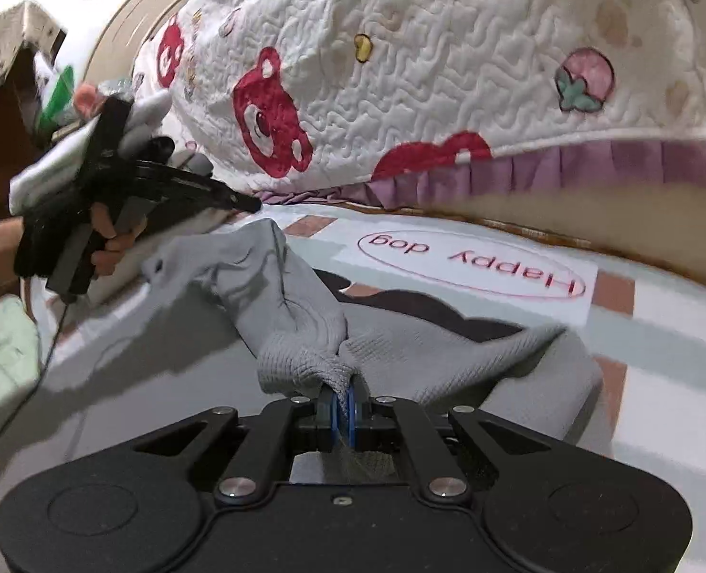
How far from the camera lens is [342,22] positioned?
0.391m

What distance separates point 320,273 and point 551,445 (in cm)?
35.3

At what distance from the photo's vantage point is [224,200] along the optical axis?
11.48 inches

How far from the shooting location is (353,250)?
0.437 meters

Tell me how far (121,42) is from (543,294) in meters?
1.618

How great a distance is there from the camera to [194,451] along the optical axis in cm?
6.3

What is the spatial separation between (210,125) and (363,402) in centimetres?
83.3

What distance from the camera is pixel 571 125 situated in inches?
11.50

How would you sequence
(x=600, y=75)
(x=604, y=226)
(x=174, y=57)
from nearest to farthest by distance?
(x=600, y=75) → (x=604, y=226) → (x=174, y=57)

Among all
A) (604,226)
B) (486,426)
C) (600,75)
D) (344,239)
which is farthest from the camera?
(344,239)

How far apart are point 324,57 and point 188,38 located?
50.3cm

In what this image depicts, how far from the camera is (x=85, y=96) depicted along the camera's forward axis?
71.5 cm

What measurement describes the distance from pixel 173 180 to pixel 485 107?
0.335m

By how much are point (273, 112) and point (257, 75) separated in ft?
0.275

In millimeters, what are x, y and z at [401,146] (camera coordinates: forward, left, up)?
(454, -66, 192)

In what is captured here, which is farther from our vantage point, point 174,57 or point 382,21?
point 174,57

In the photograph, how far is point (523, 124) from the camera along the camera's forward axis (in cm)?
33.0

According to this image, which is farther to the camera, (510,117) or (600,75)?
(510,117)

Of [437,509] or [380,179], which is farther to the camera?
[380,179]

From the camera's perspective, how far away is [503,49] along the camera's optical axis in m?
0.296

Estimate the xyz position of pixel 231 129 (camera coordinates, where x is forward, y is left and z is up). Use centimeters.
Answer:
(69.2, 26.3, 34.9)

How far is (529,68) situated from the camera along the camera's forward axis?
0.951 ft

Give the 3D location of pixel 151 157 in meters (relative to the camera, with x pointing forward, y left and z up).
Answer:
(0.477, 0.320, 0.213)
